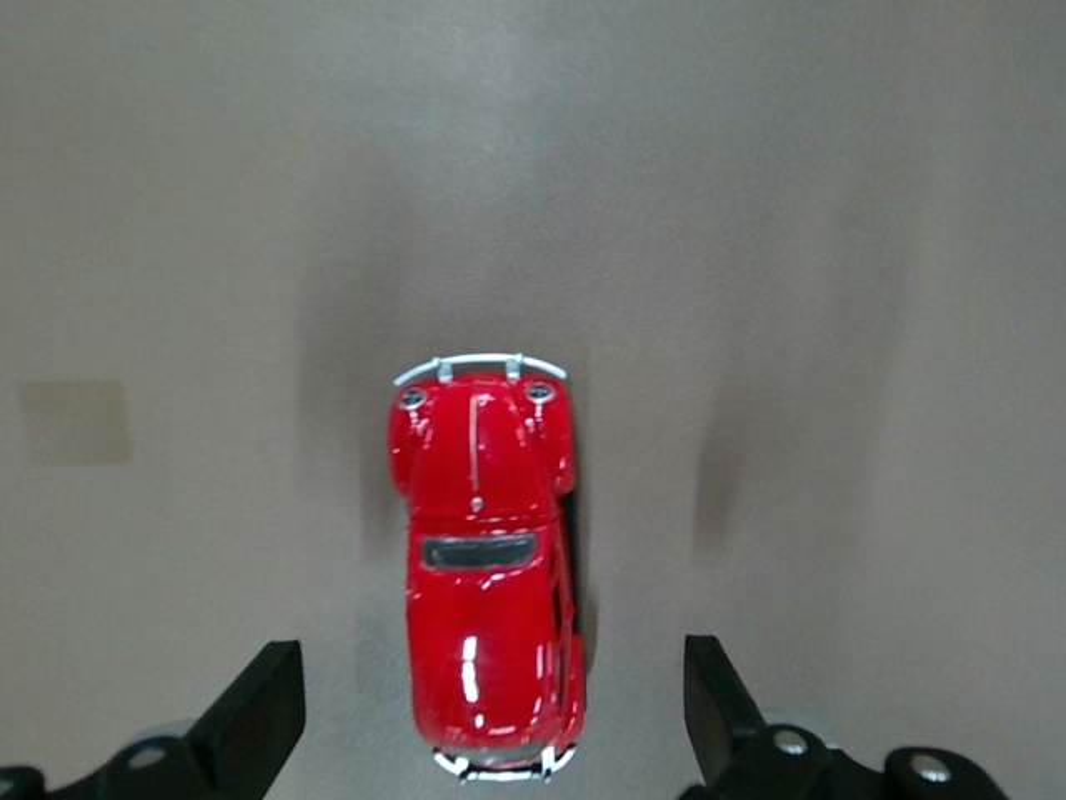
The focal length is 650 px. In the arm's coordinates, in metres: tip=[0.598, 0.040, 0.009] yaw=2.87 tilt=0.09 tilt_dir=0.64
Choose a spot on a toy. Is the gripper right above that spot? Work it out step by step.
Toy: pixel (483, 569)
Spot straight below the gripper: (497, 651)
Gap right in the picture ~ 0.000 m
Gap up in the picture ~ 0.028 m
Picture right, in the arm's axes = (cos(yaw), sin(yaw)) = (cos(2.87), sin(2.87)) = (-0.963, 0.268)
Picture up, in the arm's axes = (-sin(yaw), cos(yaw)) = (-0.268, -0.963)
Move = gap right * picture right + gap up * picture up = 0.000 * (-0.963, 0.268) + 0.028 * (-0.268, -0.963) = (-0.008, -0.027) m
Target = tip + move = (0.598, 0.040) + (-0.008, -0.027) = (0.590, 0.013) m
Length of the move = sqrt((-0.008)**2 + (-0.027)**2) = 0.028 m
Lined up (within 0.02 m)? 0.028 >= 0.02, so no
